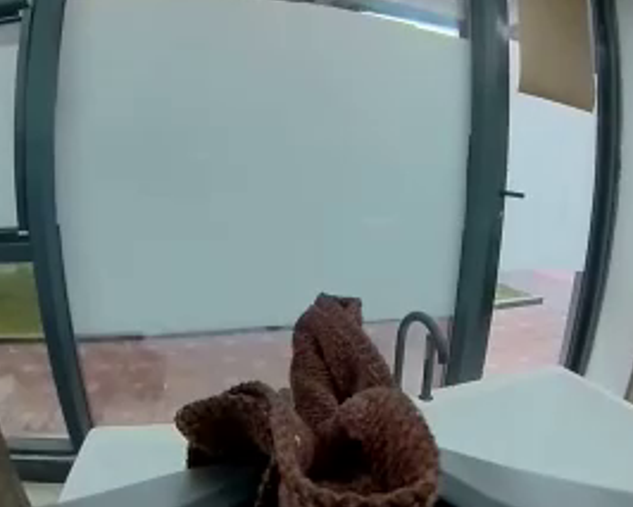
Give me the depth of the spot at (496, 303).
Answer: about 1.6 m
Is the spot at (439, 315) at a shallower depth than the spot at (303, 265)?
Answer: no
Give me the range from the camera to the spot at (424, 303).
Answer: about 1.5 m
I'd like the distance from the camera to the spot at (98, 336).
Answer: about 1.2 m
